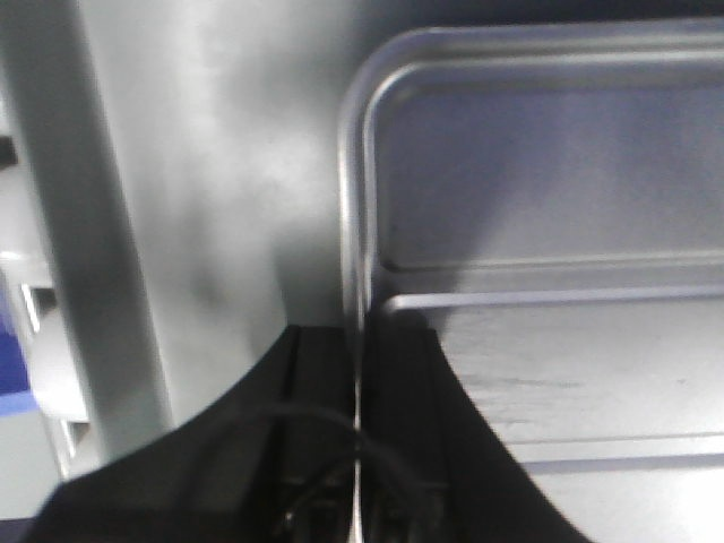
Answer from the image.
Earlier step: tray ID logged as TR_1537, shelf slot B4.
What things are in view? Black gripper fingers, a grey metallic tray-like surface with recesses, white rounded objects, something blue
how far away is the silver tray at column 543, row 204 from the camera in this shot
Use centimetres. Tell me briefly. Roughly 11.3cm from the viewpoint.
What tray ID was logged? TR_1537
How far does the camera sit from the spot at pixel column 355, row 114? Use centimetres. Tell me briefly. Looks like 10.2cm.
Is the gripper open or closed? The gripper is nearly closed, with its two fingers close together.
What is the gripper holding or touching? It seems to be at a thin raised grey edge between its fingers, though whether it is gripping it is unclear.
